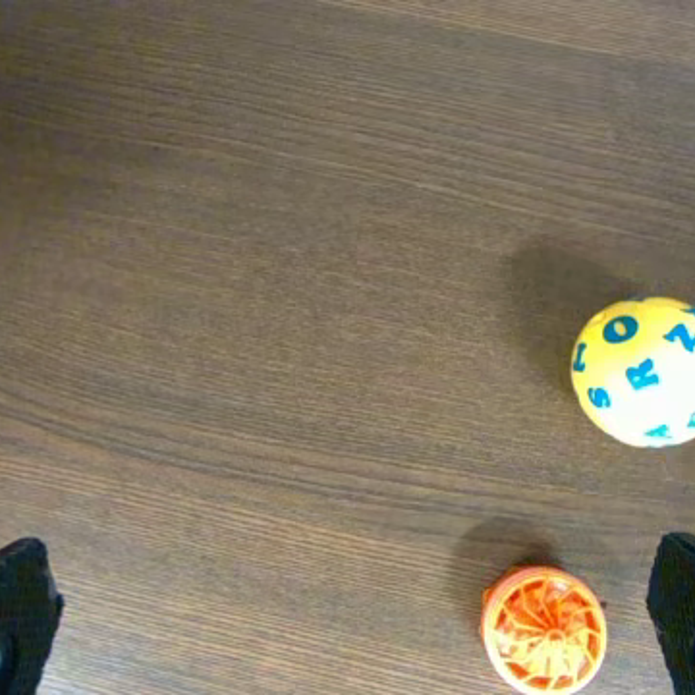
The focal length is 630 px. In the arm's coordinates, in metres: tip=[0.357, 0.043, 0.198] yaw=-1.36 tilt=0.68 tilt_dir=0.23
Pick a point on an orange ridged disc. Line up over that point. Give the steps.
Orange ridged disc: pixel (543, 620)
Where the gripper would land: (363, 517)
Error right in the picture ≈ 0.076 m
Error up in the picture ≈ -0.041 m
Picture right, in the arm's axes = (cos(yaw), sin(yaw)) = (cos(-1.36), sin(-1.36)) = (0.209, -0.978)
Picture up, in the arm's axes = (-sin(yaw), cos(yaw)) = (0.978, 0.209)
Move = error right · picture right + error up · picture up = 0.076 · (0.209, -0.978) + (-0.041) · (0.978, 0.209) = (-0.024, -0.083) m
New position = tip + move = (0.357, 0.043) + (-0.024, -0.083) = (0.333, -0.040) m
Distance to move = √((-0.024)² + (-0.083)²) = 0.086 m
Lined up before moving (within 0.02 m)? 0.086 ≥ 0.02, so no
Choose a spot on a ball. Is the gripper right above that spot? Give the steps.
Ball: pixel (651, 367)
Where the gripper would land: (363, 517)
Error right in the picture ≈ 0.114 m
Error up in the picture ≈ 0.060 m
Picture right, in the arm's axes = (cos(yaw), sin(yaw)) = (cos(-1.36), sin(-1.36)) = (0.209, -0.978)
Picture up, in the arm's axes = (-sin(yaw), cos(yaw)) = (0.978, 0.209)
Move = error right · picture right + error up · picture up = 0.114 · (0.209, -0.978) + 0.060 · (0.978, 0.209) = (0.083, -0.099) m
New position = tip + move = (0.357, 0.043) + (0.083, -0.099) = (0.440, -0.056) m
Distance to move = √(0.083² + (-0.099)²) = 0.129 m
Lined up (within 0.02 m)? 0.129 ≥ 0.02, so no
